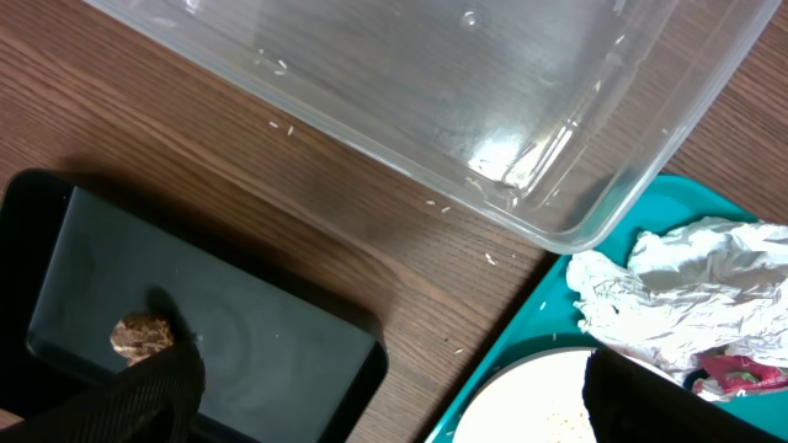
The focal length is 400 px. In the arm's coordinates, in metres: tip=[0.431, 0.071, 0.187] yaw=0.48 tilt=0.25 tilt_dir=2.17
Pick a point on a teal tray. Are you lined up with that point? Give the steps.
Teal tray: at (677, 202)
Going straight down, the gripper lands at: (401, 213)
Error right in the picture ≈ 0.184 m
Error up in the picture ≈ 0.012 m
Picture right, in the arm's axes = (cos(yaw), sin(yaw)) = (cos(0.48), sin(0.48)) = (0.887, 0.462)
Picture up, in the arm's axes = (-sin(yaw), cos(yaw)) = (-0.462, 0.887)
Move = error right × picture right + error up × picture up = 0.184 × (0.887, 0.462) + 0.012 × (-0.462, 0.887) = (0.158, 0.096) m
New position = tip + move = (0.431, 0.071) + (0.158, 0.096) = (0.589, 0.167) m
Length of the move = √(0.158² + 0.096²) = 0.185 m
Lined up (within 0.02 m)? 0.185 ≥ 0.02, so no
